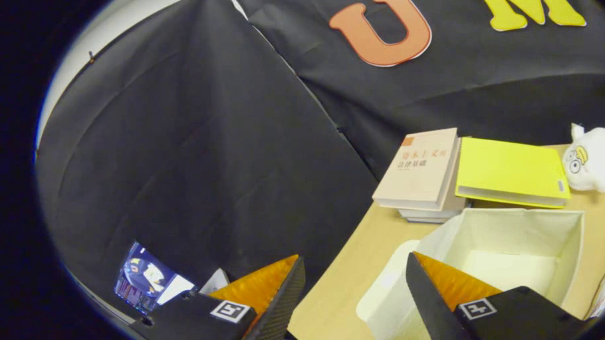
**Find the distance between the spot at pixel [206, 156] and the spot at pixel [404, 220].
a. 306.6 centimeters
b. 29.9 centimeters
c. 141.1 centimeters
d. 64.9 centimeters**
d

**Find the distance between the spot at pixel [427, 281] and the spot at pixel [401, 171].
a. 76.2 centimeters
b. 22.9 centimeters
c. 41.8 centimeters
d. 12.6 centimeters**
c

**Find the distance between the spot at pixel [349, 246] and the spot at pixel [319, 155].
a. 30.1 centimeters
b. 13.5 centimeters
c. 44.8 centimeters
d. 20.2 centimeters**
c

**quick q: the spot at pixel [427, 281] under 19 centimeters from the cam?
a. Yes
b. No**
a

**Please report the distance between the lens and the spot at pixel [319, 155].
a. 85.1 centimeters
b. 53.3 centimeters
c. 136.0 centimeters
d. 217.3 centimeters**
a

